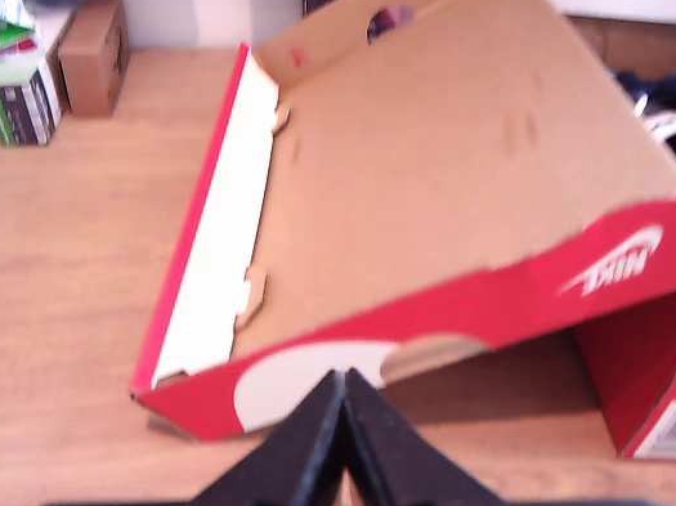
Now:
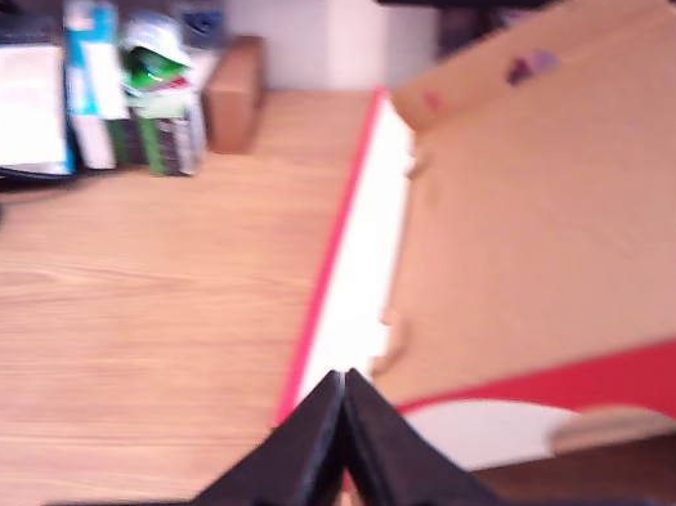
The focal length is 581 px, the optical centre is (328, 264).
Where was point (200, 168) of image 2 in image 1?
[55, 136]
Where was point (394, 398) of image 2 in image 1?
[256, 351]
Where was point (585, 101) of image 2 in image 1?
[431, 53]
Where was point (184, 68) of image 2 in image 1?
[28, 31]
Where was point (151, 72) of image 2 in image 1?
out of view
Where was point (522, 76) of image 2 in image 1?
[377, 30]
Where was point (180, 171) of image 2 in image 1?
[34, 141]
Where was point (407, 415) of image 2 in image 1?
[255, 365]
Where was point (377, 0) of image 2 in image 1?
out of view
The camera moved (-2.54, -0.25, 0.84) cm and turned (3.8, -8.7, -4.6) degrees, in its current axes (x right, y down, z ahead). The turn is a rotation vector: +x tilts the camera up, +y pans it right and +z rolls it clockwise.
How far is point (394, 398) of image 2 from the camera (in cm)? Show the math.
In image 1: (256, 351)
Lens distortion: small
Without the rotation = (256, 351) rotated by (-3.8, 8.7, 4.6) degrees = (336, 387)
Parallax in x = 336 - 394 = -58 px
Pixels from centre = 336 - 328 = 8 px
Depth = (focal length * move right - pixels from centre * move ahead) / parallax = (581 * (-2.54) - 8 * 0.84) / (-58) = (-1475.74 - 6.72) / (-58) = -1482.46 / (-58) = 25.6 cm
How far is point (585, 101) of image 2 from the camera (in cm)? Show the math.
In image 1: (431, 53)
Lens distortion: small
Without the rotation = (431, 53) rotated by (-3.8, 8.7, 4.6) degrees = (538, 101)
Parallax in x = 538 - 585 = -47 px
Pixels from centre = 538 - 328 = 210 px
Depth = (focal length * move right - pixels from centre * move ahead) / parallax = (581 * (-2.54) - 210 * 0.84) / (-47) = (-1475.74 - 176.4) / (-47) = -1652.14 / (-47) = 35.2 cm
